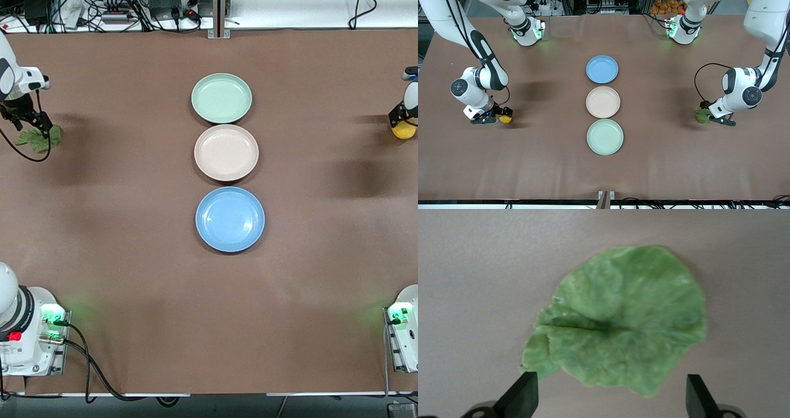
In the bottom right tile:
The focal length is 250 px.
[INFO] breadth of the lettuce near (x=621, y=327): 11 cm.
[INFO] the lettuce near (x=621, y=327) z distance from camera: 18 cm.
